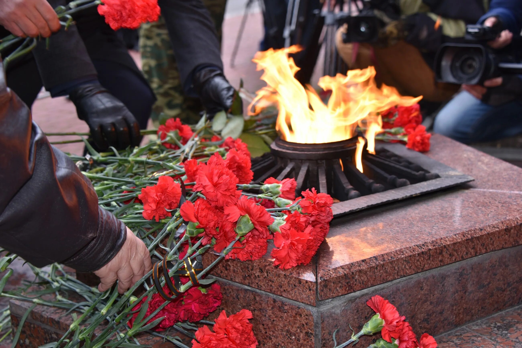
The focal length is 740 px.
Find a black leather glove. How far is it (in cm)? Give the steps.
Pixel: (105, 117)
Opposite edges: (77, 87), (132, 145)
Size in pixels = sqrt((132 - 77)^2 + (145 - 87)^2) = 80 px
Real size: about 16.2 cm
Depth = focal length * real size / size in pixels = 740 * 16.2 / 80 = 149.8 cm
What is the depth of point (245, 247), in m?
1.126
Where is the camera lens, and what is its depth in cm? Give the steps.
Pixel: (466, 65)
Opposite edges: (455, 77), (479, 53)
Size in pixels = sqrt((479 - 455)^2 + (77 - 53)^2) = 34 px
Real size: about 8.5 cm
Depth = focal length * real size / size in pixels = 740 * 8.5 / 34 = 185.0 cm
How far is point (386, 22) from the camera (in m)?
2.260
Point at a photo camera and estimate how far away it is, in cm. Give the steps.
Pixel: (363, 27)
Opposite edges: (342, 35), (381, 20)
Size in pixels = sqrt((381 - 342)^2 + (35 - 20)^2) = 42 px
Real size: about 12.4 cm
Depth = focal length * real size / size in pixels = 740 * 12.4 / 42 = 218.5 cm
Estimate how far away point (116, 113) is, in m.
1.506
